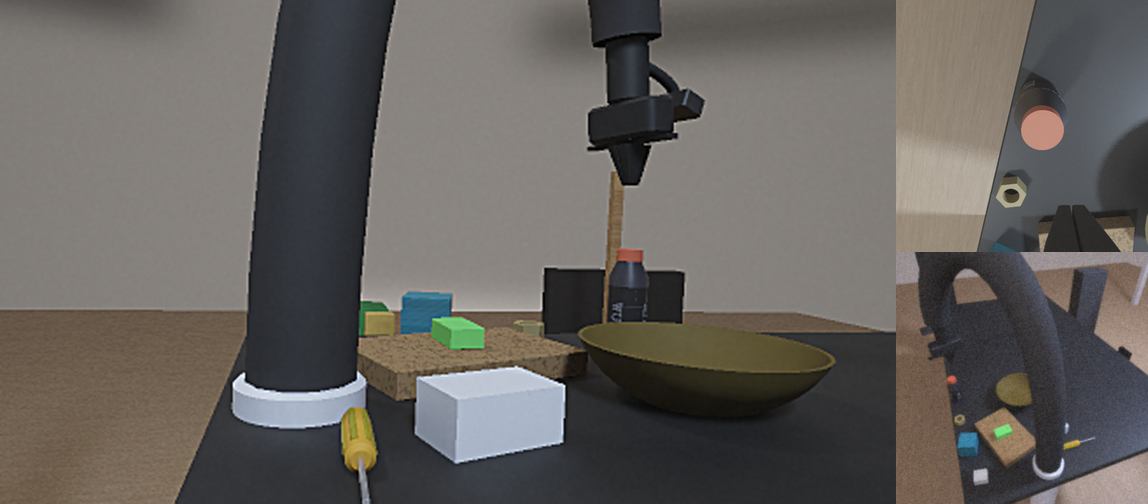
Q: Give me the direct distance from the bottle near [1040, 114] to the nut near [1009, 198].
A: around 171 millimeters
Q: Which one is closer up, the nut near [1009, 198] or the bottle near [1040, 114]?
A: the bottle
Q: Say the depth of the surface at [910, 171].
A: around 1081 millimeters
Q: Between the surface at [902, 196] and the surface at [910, 171], how far is it?
A: around 141 millimeters
Q: Of the surface at [1083, 83] and the surface at [992, 126], which is a longer way from the camera?
A: the surface at [992, 126]
Q: Could you estimate how far the surface at [902, 196] is from the camera?
A: around 1125 millimeters
Q: Could you figure out which of the surface at [1075, 60] and the surface at [989, 37] is farther away?
A: the surface at [989, 37]
Q: At what distance from the camera does the surface at [955, 46] appear?
A: around 900 millimeters
